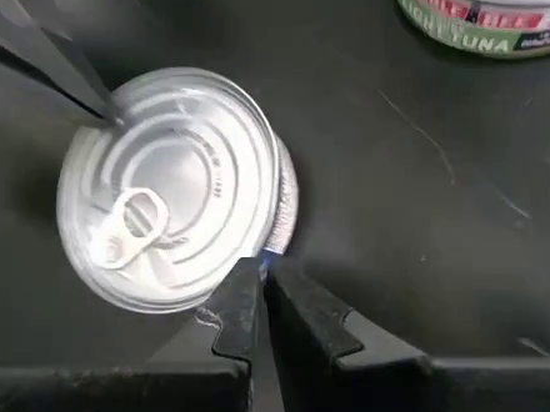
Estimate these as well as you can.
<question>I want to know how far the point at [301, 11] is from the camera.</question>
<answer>17.1 centimeters</answer>
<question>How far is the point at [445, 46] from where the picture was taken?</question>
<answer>15.4 centimeters</answer>
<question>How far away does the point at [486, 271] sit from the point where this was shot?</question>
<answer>13.8 centimeters</answer>
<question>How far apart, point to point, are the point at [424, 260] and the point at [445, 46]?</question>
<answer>7.8 centimeters</answer>
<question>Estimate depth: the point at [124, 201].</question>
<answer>13.3 centimeters</answer>
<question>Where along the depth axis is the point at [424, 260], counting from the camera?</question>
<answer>14.3 centimeters</answer>
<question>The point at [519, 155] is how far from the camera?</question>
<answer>14.2 centimeters</answer>
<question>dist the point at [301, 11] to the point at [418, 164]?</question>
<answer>8.0 centimeters</answer>
